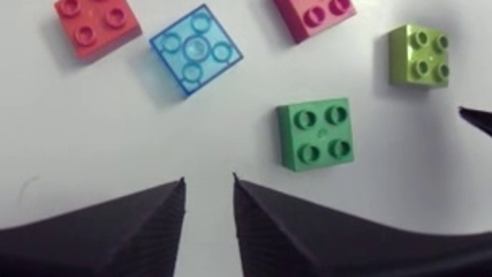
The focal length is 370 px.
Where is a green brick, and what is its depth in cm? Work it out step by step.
Position in the image: (314, 123)
Edge pixels: (312, 103), (319, 167)
Size in pixels = sqrt((319 - 312)^2 + (167 - 103)^2) = 64 px
Actual size: about 3.0 cm
Distance = focal length * actual size / size in pixels = 370 * 3.0 / 64 = 17.3 cm
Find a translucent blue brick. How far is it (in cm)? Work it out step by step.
Position in the image: (196, 47)
Edge pixels: (168, 68), (224, 29)
Size in pixels = sqrt((224 - 168)^2 + (68 - 29)^2) = 68 px
Actual size: about 3.1 cm
Distance = focal length * actual size / size in pixels = 370 * 3.1 / 68 = 16.9 cm
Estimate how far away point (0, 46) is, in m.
0.175
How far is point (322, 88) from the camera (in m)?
0.188
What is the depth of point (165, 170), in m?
0.178
